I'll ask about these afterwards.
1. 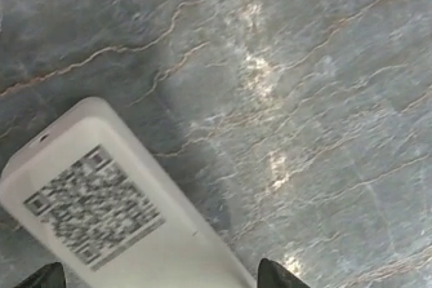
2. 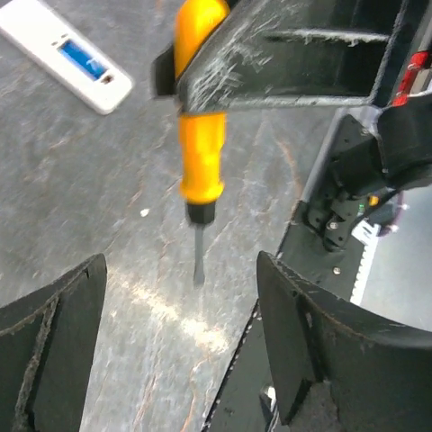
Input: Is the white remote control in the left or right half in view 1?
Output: left
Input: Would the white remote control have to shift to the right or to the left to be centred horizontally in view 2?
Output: right
